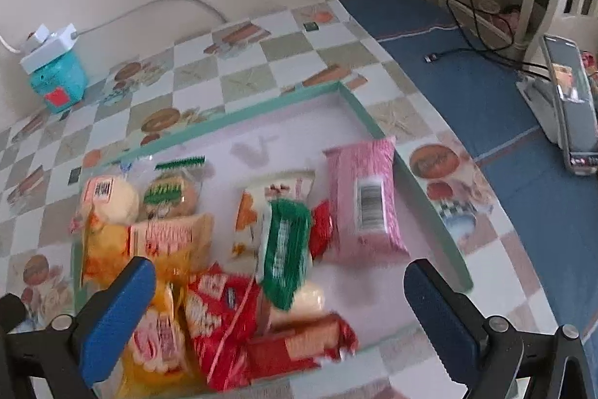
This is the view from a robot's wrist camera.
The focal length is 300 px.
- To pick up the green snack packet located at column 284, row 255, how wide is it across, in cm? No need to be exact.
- roughly 3 centimeters
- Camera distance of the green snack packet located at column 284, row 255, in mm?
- Roughly 143 millimeters.
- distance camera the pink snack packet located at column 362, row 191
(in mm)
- Roughly 199 millimeters.
